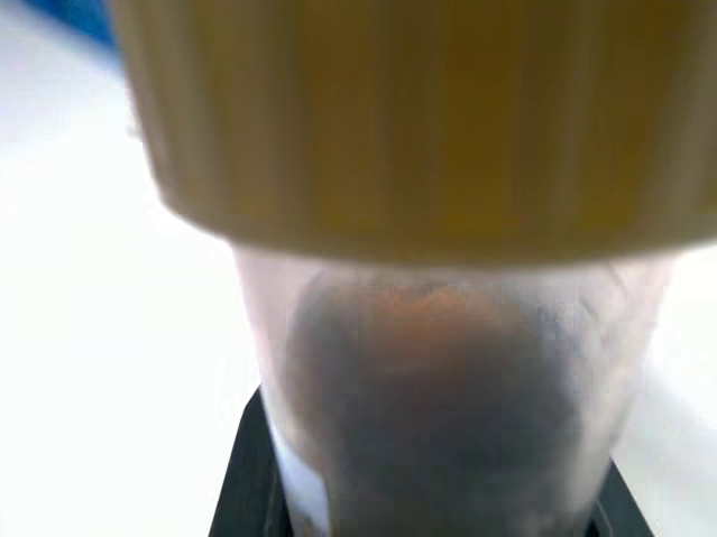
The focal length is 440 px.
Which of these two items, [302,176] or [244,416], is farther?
[302,176]

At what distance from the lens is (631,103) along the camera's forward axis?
96 mm

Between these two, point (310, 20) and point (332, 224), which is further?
point (332, 224)

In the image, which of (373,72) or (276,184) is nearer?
(373,72)

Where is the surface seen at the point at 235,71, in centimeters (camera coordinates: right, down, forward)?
(-2.5, -4.1, 9.0)

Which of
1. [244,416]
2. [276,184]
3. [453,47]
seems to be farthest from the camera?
[276,184]

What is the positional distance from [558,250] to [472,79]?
4.9 cm

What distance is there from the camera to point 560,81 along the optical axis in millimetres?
88

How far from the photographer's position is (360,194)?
0.320 ft

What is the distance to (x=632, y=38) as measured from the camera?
8.9cm

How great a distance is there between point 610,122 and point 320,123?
0.209ft

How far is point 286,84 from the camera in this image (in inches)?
3.40

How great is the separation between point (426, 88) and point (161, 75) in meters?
0.064

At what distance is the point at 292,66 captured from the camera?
8.4cm

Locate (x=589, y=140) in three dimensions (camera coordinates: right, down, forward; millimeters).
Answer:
(51, -28, 97)

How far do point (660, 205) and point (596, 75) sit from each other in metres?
0.045

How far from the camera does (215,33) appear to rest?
0.289 ft

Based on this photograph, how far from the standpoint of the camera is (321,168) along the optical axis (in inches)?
3.77

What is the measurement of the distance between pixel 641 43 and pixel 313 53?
6.7 cm

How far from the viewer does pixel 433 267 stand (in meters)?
0.105

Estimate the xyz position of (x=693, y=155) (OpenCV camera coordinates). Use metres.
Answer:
(0.082, -0.028, 0.109)

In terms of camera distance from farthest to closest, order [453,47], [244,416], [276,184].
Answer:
[276,184], [453,47], [244,416]

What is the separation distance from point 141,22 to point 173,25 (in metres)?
0.012
